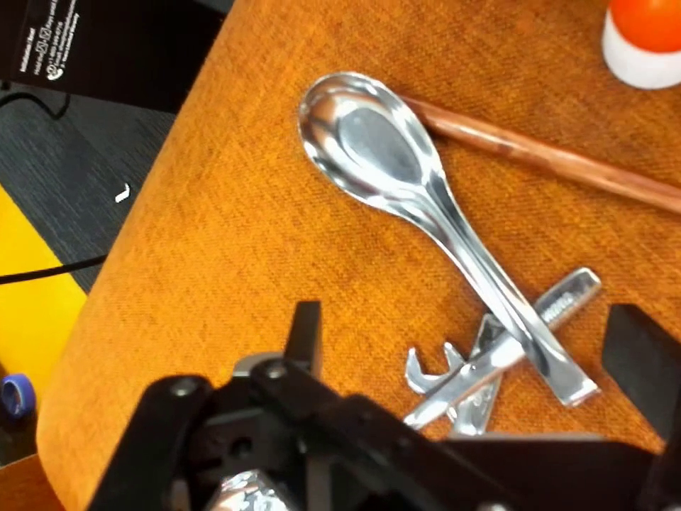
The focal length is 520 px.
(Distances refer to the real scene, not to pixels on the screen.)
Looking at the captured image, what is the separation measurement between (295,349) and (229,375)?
16.6 cm

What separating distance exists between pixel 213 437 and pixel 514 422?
0.450 ft

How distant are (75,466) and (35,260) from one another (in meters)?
1.075

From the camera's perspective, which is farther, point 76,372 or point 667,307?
point 76,372

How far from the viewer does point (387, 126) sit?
205 mm

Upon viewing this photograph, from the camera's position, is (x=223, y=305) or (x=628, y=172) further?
(x=223, y=305)

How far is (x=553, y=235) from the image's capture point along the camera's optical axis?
18.8 cm

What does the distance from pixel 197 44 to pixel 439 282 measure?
25.6 centimetres

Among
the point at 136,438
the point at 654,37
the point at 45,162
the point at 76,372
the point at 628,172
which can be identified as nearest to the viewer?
the point at 136,438

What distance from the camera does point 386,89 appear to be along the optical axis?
0.204 meters

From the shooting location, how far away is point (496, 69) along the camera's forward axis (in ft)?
0.634

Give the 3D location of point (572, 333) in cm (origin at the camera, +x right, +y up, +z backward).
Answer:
(8.6, -2.9, -18.8)

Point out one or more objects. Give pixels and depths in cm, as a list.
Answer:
- brown rod (624, 181): 16.9 cm
- silver spoon (379, 145): 20.7 cm

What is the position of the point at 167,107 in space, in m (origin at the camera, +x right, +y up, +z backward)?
(-0.122, 0.105, -0.377)

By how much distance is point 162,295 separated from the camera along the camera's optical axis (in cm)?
30.4

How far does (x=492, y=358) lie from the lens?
195 mm

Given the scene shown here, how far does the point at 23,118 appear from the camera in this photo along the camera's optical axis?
124.8 cm

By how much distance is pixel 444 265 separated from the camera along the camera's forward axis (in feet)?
0.690
